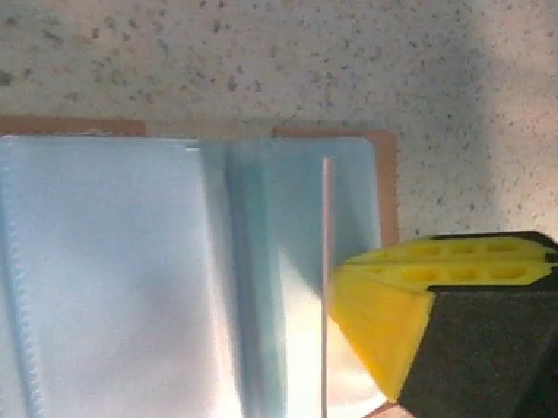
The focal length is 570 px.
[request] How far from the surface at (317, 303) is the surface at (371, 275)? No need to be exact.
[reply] 2 centimeters
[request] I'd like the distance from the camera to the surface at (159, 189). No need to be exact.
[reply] 14 centimeters
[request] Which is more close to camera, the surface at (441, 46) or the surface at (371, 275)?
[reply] the surface at (371, 275)
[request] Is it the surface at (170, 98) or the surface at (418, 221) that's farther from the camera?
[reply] the surface at (418, 221)
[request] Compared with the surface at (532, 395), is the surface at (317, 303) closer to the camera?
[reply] no
